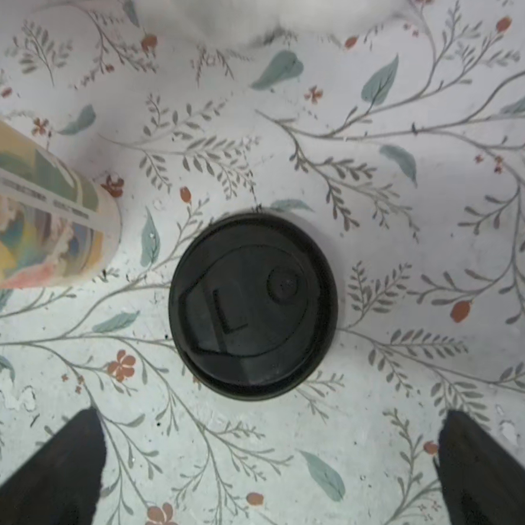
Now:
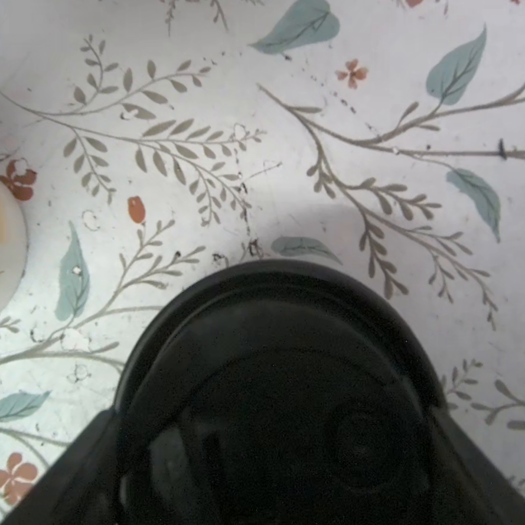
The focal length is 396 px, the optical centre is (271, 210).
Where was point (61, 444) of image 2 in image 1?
[148, 342]
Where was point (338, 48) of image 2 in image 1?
[303, 80]
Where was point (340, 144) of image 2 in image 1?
[309, 139]
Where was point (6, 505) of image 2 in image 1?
[117, 382]
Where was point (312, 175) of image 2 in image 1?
[293, 160]
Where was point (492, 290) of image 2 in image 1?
[415, 218]
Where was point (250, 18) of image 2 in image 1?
[247, 70]
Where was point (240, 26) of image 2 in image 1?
[241, 76]
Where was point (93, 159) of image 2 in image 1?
[157, 167]
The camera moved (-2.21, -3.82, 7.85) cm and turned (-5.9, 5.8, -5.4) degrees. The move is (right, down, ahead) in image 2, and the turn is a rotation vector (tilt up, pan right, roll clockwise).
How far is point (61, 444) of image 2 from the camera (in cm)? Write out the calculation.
Same point in image 1: (148, 342)
Lens distortion: small, but non-square pixels can throw off triangulation
Estimated depth ≈ 13.7 cm
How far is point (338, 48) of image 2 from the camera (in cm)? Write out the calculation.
Same point in image 1: (303, 80)
Lens distortion: small, but non-square pixels can throw off triangulation
Estimated depth ≈ 15.2 cm
